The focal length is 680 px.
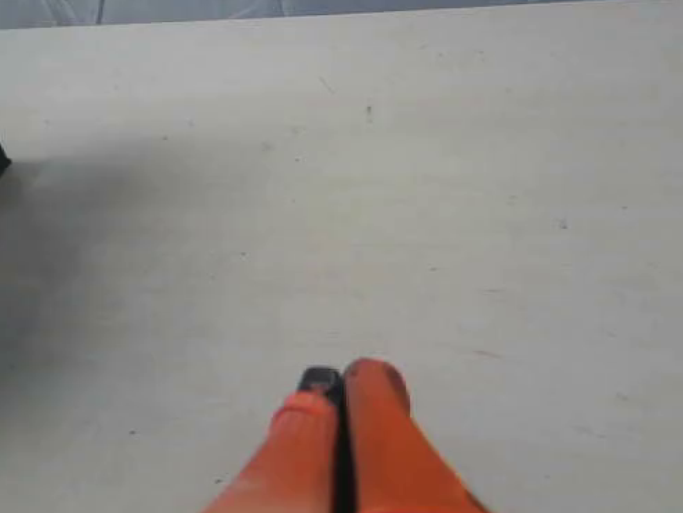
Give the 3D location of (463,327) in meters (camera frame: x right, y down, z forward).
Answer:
(0.061, 0.036, 0.344)

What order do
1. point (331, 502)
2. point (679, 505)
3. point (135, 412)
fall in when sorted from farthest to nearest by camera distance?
point (135, 412) → point (679, 505) → point (331, 502)

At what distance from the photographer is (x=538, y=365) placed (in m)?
0.323

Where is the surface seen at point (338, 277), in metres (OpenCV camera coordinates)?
(-0.002, 0.012, 0.380)

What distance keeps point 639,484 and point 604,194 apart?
188 millimetres

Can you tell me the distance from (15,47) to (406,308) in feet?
1.735

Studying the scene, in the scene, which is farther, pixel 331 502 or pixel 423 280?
pixel 423 280

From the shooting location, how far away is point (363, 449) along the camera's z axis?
0.288 feet

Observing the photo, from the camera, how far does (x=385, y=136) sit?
48.1 centimetres

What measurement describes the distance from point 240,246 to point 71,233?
11.3cm

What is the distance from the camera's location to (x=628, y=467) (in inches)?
11.09

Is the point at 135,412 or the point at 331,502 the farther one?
the point at 135,412

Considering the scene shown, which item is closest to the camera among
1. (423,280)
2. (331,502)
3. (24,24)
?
(331,502)

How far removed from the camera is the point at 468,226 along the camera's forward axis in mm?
401

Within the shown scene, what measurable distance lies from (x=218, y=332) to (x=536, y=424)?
0.165 metres

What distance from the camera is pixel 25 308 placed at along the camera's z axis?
1.277 ft

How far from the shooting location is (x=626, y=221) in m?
0.389

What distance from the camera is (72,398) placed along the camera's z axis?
0.339 meters

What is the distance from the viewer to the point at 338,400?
0.329 feet

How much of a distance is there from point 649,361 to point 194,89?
408 millimetres

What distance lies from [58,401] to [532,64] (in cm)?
41.5

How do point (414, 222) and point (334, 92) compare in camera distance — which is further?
point (334, 92)

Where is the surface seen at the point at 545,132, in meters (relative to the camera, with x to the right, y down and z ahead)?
(0.139, -0.085, 0.464)
